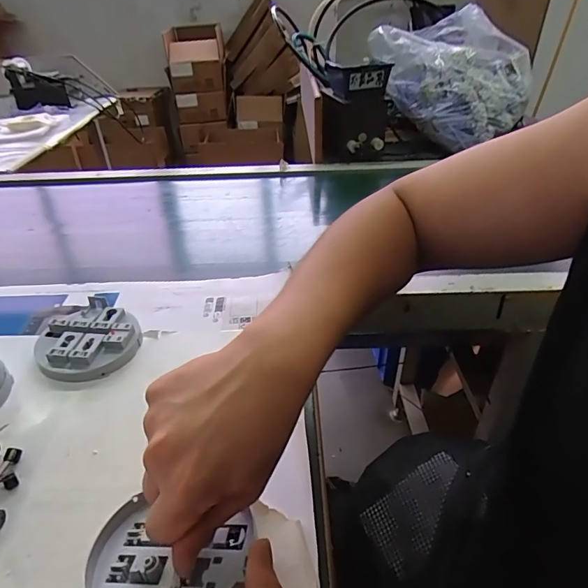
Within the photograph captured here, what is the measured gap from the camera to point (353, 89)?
898mm

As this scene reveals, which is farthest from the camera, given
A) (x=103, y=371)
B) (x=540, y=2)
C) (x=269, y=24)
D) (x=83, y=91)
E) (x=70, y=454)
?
(x=269, y=24)

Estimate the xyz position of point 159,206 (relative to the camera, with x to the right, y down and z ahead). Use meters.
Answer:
(-0.239, -0.155, 0.780)

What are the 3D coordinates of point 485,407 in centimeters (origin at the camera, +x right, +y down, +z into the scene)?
(30.0, 17.9, 70.0)

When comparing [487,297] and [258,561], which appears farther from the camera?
[487,297]

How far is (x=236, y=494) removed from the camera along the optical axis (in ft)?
0.81

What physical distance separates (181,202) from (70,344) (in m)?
0.43

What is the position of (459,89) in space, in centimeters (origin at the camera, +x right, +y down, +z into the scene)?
(33.5, -41.5, 93.1)

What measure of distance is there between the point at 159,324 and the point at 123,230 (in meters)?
0.29

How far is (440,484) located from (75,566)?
31.8cm

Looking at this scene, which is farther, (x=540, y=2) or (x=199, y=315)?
(x=540, y=2)

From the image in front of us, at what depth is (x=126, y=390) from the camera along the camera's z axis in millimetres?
414

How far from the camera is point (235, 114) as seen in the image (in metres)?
2.55

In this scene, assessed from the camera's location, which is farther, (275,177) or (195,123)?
(195,123)

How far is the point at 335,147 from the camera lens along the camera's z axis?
0.93 meters

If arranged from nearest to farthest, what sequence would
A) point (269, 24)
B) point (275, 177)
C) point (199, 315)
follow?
point (199, 315) → point (275, 177) → point (269, 24)

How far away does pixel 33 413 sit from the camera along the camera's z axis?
0.39 m

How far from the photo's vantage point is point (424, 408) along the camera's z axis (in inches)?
45.46

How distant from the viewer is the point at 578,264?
0.27 m

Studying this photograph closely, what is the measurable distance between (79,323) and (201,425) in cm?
28.2

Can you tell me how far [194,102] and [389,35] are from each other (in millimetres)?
1749

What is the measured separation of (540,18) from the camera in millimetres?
2248

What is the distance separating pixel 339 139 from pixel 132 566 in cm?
84.3
